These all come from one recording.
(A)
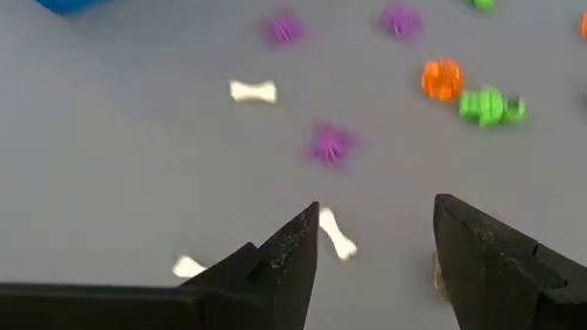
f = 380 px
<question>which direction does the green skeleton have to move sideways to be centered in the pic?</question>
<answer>left</answer>
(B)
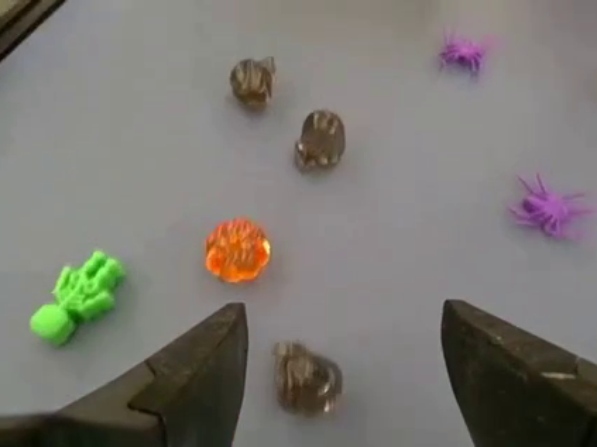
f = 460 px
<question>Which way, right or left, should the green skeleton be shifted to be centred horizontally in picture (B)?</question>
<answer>right</answer>
